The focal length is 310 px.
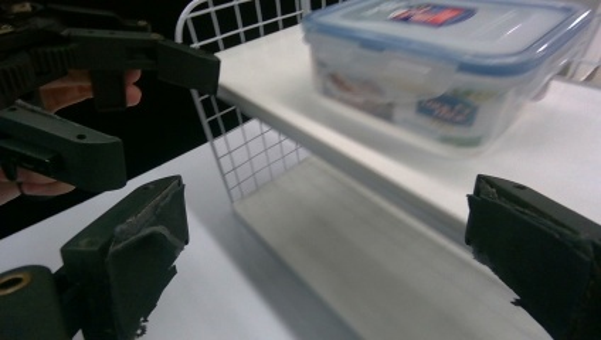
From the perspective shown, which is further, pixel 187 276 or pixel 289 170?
pixel 289 170

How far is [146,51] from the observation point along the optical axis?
0.18 meters

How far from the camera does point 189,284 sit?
0.34 metres

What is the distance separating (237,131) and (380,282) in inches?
14.52

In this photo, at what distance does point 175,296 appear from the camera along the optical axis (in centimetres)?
33.0

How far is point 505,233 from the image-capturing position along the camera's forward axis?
0.253 ft

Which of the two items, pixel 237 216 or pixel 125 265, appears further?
pixel 237 216

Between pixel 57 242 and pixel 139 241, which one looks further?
pixel 57 242

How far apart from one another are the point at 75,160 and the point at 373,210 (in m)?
0.32

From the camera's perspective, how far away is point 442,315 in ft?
0.90

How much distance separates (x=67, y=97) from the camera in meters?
0.19

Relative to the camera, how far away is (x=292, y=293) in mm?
321

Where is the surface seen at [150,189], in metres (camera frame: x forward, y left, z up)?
(0.082, 0.040, -0.005)

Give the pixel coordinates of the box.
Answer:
(447, 55)

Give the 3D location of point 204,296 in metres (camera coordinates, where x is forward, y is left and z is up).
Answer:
(0.327, 0.101, -0.136)

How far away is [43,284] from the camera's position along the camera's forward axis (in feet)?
0.18

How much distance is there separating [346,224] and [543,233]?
302 millimetres

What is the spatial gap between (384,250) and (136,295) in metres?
0.30
